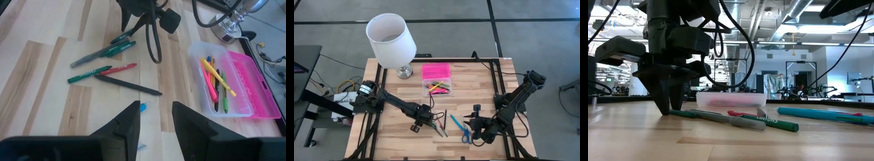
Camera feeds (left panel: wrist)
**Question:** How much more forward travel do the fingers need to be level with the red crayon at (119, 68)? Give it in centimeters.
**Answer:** 19.9 cm in the pointing direction.

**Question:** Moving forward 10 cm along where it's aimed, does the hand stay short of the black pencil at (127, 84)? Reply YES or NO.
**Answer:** YES

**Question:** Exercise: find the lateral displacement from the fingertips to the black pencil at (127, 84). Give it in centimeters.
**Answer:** 4.4 cm to the left, more or less.

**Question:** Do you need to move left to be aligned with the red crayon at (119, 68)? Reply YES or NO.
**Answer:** YES

